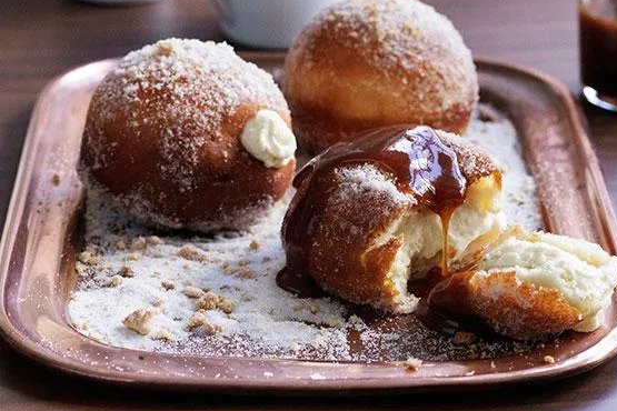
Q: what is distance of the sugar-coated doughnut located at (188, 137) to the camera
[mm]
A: Looks like 702 mm.
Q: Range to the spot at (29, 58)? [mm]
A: The camera is 874 mm from the spot at (29, 58).
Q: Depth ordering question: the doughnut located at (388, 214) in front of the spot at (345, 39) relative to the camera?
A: Yes
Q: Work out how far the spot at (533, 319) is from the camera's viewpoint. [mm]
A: Close to 640 mm.
